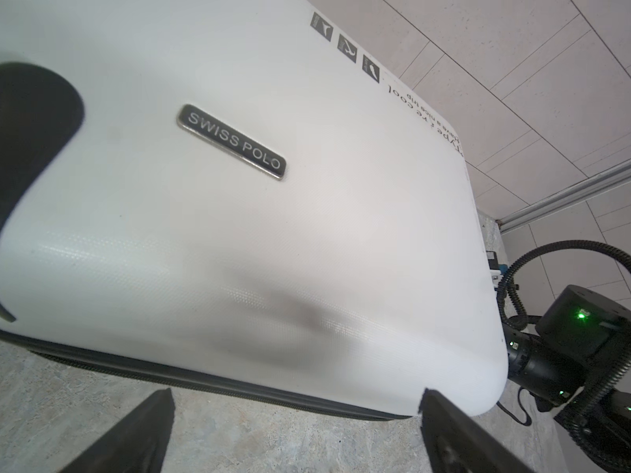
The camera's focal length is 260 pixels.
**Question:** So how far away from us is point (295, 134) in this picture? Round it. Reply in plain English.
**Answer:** I'd say 17 cm.

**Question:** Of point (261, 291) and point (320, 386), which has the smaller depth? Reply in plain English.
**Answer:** Going with point (261, 291).

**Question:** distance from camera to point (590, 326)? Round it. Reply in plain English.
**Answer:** About 24 cm from the camera.

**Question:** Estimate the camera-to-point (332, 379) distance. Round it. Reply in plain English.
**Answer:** That's 14 cm.

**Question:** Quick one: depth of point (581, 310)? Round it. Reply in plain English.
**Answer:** Depth: 24 cm.

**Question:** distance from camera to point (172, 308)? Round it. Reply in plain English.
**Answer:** 10 cm or so.

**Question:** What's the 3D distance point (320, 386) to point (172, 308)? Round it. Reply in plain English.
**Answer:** Straight line: 9 cm.

